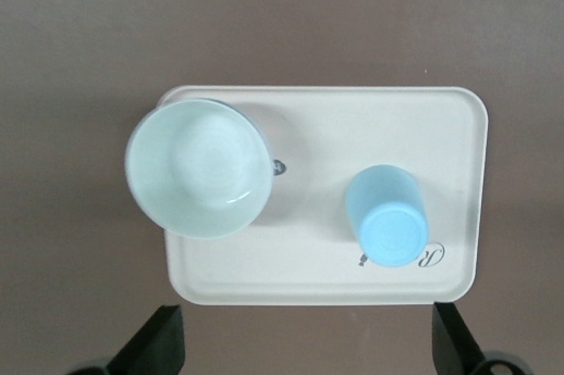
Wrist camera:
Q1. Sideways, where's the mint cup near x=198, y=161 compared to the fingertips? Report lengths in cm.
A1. left: 11.6

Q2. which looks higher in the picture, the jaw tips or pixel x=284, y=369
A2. the jaw tips

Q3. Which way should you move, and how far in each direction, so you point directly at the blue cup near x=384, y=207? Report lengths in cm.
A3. right: 4.8, up: 0.4

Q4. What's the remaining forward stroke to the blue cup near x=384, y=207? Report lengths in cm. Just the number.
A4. 17.0

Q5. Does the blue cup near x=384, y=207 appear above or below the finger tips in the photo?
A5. above

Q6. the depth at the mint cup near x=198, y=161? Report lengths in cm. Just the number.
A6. 38.5

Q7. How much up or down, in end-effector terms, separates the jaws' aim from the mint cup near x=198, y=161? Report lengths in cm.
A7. up: 3.5

